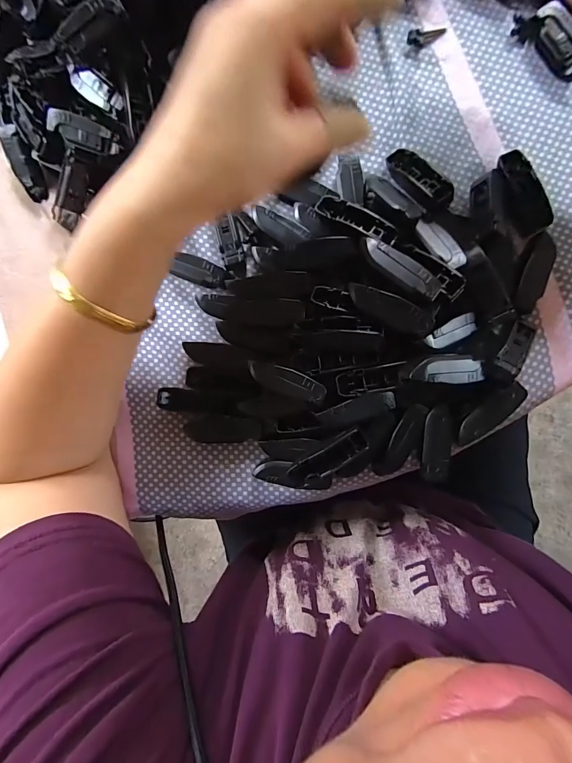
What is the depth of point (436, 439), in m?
0.243
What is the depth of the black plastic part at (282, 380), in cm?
23.8
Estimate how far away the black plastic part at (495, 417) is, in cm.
24.3
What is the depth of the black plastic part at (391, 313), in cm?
22.1
